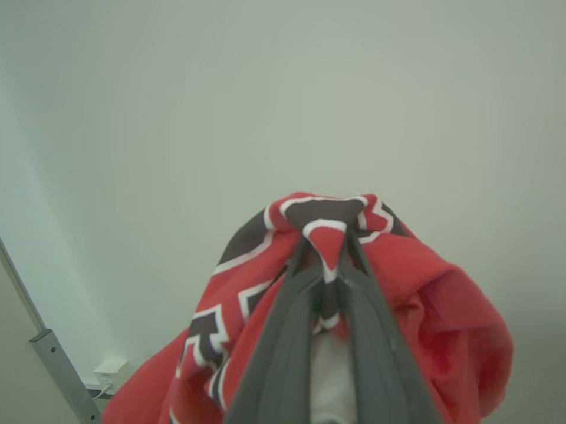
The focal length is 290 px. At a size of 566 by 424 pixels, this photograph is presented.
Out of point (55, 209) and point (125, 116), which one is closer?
point (125, 116)

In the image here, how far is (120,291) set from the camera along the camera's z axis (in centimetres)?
77.0

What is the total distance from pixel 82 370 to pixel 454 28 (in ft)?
4.159

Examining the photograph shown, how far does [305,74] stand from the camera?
1.747 feet

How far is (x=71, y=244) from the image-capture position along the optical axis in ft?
2.567

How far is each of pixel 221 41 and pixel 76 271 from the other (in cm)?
68.6

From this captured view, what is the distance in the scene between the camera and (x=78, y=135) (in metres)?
0.709

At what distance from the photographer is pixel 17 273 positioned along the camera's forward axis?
73.0 cm

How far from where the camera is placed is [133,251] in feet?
2.395

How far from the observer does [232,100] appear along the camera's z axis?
1.911ft

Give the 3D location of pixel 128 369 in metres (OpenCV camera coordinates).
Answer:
(-0.430, 0.442, 0.817)

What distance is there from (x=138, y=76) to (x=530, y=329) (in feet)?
3.139

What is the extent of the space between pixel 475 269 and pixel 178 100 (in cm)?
68.4

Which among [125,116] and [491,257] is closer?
[491,257]

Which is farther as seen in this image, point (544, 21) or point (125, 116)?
point (125, 116)

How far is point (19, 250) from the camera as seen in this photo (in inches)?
29.77

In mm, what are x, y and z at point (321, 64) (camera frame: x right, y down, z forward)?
(71, -268, 521)
